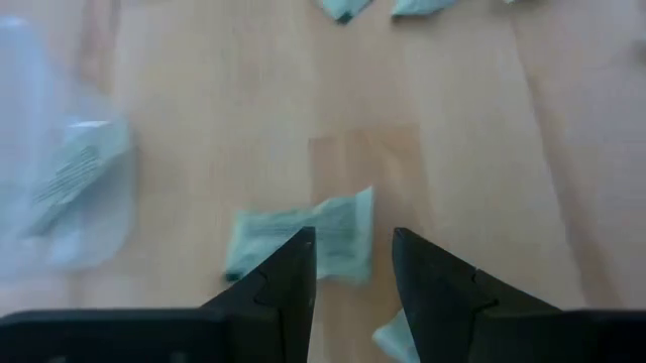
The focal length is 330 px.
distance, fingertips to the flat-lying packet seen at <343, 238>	4 millimeters
